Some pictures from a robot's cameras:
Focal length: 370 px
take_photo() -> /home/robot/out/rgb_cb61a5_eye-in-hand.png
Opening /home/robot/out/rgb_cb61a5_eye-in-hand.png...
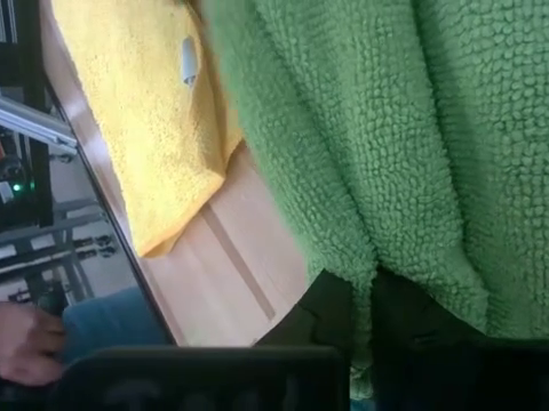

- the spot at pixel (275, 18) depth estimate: 0.104 meters
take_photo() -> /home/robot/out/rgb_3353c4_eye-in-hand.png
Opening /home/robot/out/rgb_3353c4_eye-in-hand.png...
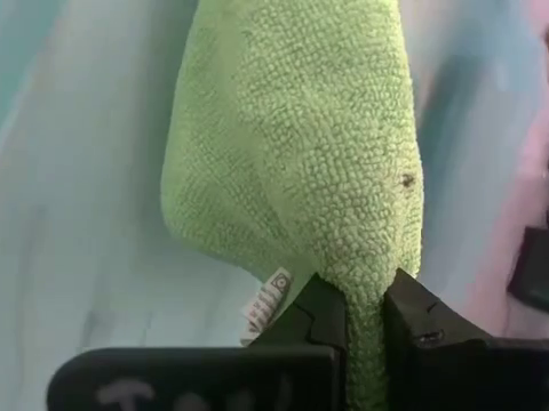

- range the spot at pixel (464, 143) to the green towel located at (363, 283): 0.222 meters
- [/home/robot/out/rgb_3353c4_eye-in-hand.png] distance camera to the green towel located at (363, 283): 0.084 meters
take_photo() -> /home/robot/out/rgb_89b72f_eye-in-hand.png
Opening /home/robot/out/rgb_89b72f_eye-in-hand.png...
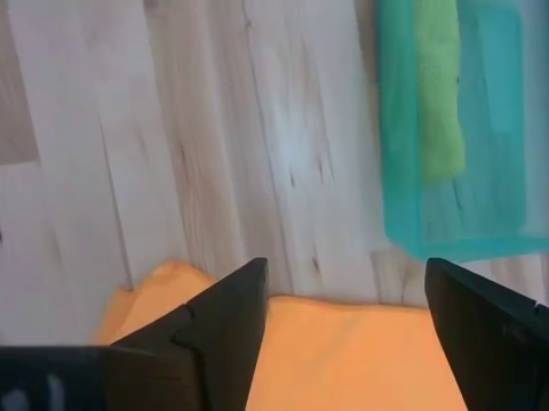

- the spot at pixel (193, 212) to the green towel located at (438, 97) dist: 0.215 meters
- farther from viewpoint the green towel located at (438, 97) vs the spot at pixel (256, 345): The green towel located at (438, 97)
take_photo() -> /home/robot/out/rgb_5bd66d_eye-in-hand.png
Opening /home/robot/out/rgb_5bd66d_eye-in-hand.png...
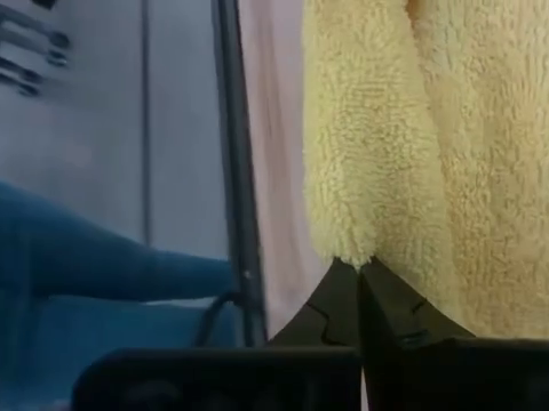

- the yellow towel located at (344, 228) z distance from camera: 0.102 meters
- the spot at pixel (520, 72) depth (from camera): 0.109 meters
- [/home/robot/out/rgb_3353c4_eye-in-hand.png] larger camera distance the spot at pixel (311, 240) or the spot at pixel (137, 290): The spot at pixel (137, 290)
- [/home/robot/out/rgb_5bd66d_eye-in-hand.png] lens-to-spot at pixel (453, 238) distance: 0.116 meters
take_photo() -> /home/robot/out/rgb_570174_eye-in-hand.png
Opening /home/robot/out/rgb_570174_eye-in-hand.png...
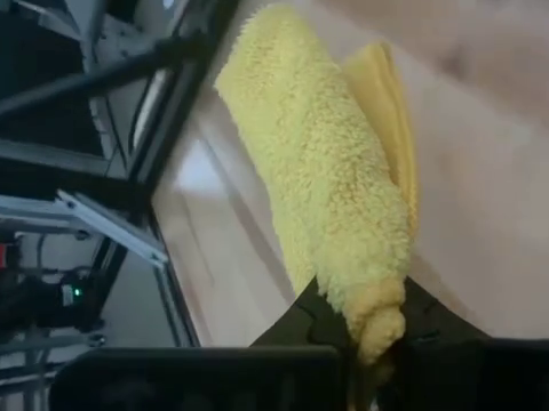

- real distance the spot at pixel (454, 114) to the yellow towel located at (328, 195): 0.146 meters
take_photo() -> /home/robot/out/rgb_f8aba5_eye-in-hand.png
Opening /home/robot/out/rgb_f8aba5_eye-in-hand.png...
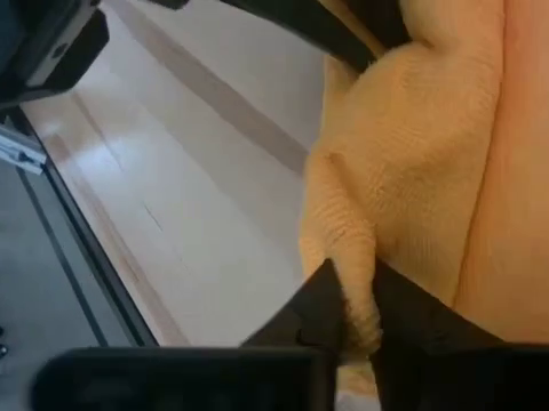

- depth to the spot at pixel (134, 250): 0.231 meters
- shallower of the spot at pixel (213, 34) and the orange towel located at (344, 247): The orange towel located at (344, 247)
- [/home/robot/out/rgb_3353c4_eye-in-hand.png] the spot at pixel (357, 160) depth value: 0.096 meters
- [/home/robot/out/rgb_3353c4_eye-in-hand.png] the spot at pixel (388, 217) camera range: 0.092 meters
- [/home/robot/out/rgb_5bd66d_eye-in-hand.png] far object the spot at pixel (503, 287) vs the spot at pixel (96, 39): The spot at pixel (96, 39)
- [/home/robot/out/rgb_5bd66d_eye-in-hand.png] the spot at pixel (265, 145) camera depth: 0.179 meters
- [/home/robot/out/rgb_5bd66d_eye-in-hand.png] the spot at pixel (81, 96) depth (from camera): 2.089 meters
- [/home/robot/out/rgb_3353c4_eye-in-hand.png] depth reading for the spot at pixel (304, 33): 0.107 meters
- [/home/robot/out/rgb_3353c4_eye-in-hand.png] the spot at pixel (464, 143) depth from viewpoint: 0.260 meters
